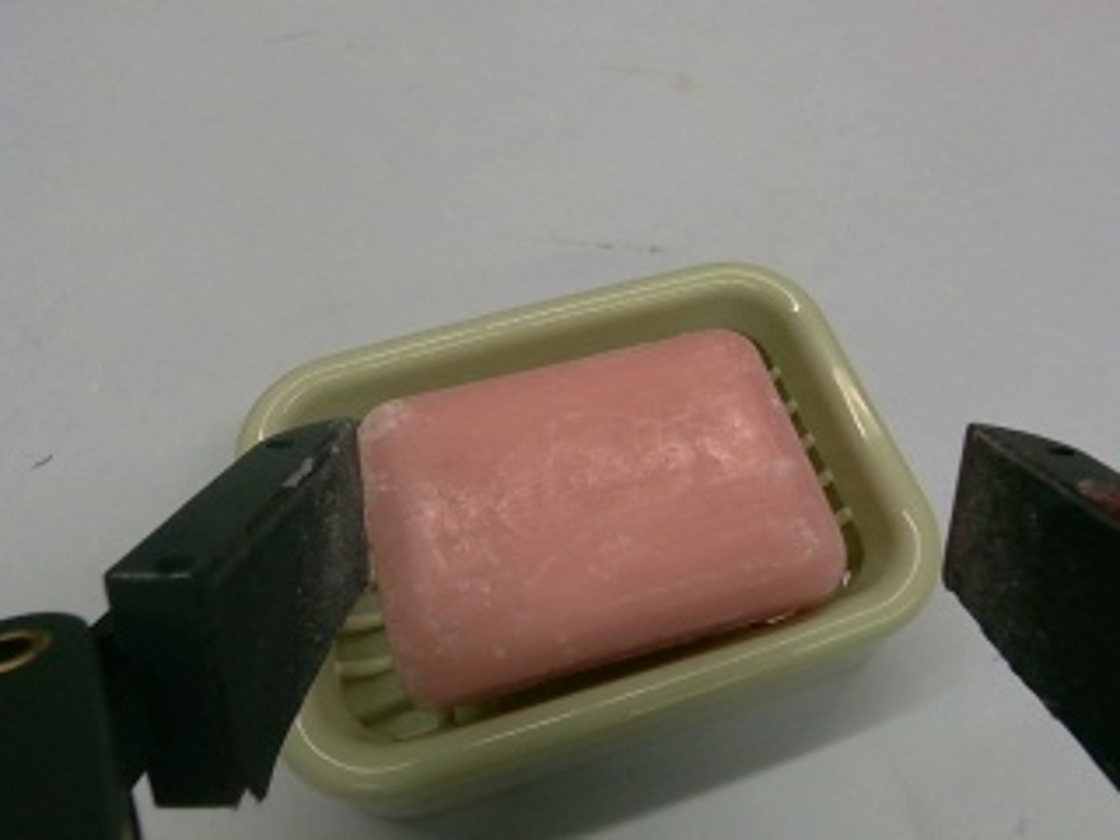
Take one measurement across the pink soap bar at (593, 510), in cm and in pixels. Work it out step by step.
Actual size ≈ 5.2 cm
Endpoints: (554, 366), (633, 656)
Size in the image = √((633 − 554)² + (656 − 366)²) = 301 px
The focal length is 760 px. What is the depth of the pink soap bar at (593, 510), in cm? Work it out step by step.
Distance from the camera = focal length × actual size ÷ size in the image = 760 × 5.2 ÷ 301 = 13.1 cm
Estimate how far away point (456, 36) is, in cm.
25.2
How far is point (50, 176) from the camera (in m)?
0.219
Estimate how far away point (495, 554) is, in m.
0.121
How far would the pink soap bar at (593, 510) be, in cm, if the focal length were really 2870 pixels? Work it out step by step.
Distance from the camera = focal length × actual size ÷ size in the image = 2870 × 5.2 ÷ 301 = 49.6 cm
